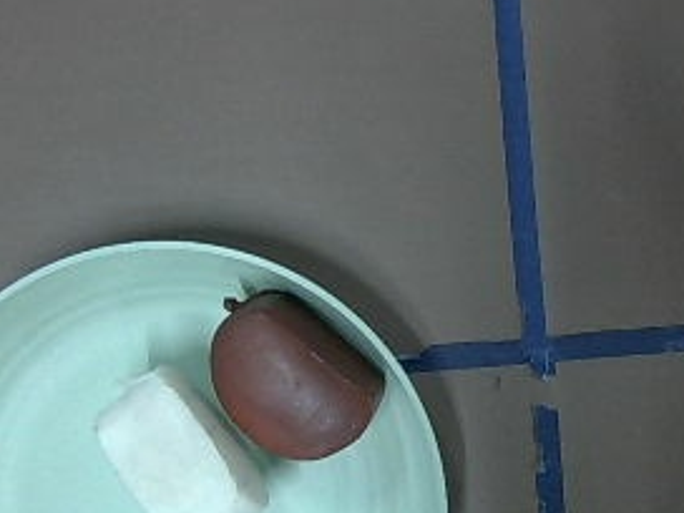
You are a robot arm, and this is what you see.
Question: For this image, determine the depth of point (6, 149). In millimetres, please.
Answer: Approx. 458 mm

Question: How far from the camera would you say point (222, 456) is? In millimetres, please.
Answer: Approx. 404 mm

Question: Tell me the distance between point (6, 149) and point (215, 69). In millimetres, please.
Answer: Approx. 84 mm

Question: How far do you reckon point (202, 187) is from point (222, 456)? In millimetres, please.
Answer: Approx. 106 mm

